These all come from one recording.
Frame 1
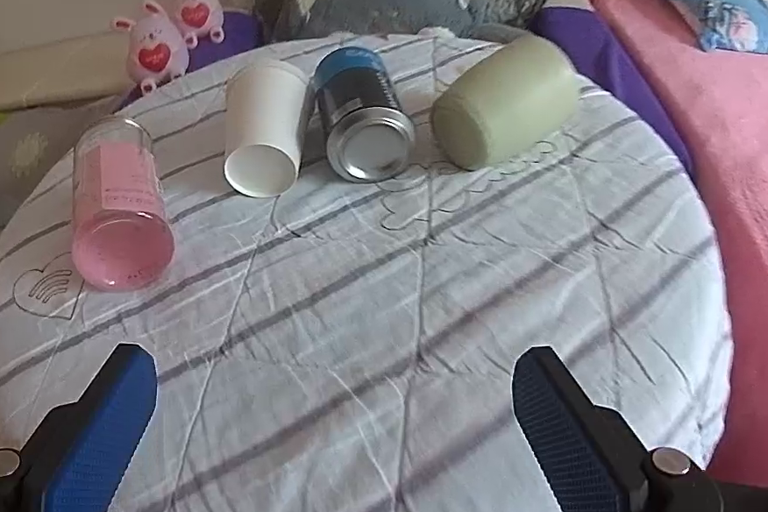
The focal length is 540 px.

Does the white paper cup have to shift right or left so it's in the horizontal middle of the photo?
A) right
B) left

A

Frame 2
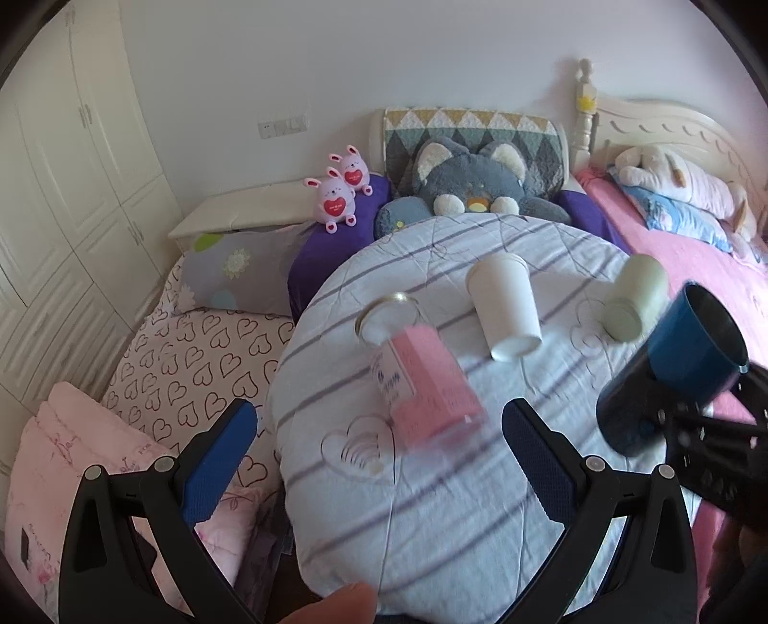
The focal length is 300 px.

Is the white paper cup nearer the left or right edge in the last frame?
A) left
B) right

B

